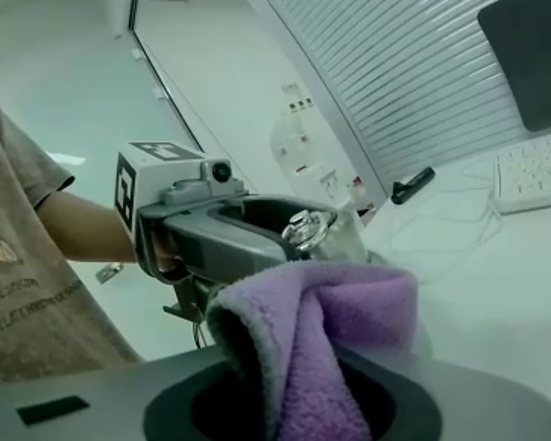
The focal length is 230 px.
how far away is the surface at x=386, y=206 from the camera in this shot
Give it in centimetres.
44.3 centimetres
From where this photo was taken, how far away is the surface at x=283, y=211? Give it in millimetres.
176 millimetres
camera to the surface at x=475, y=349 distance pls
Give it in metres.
0.112 metres
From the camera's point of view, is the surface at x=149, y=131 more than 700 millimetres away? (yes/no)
yes
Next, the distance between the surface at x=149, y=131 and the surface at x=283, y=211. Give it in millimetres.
1392 millimetres
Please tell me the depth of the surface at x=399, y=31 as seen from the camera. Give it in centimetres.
36.4 centimetres
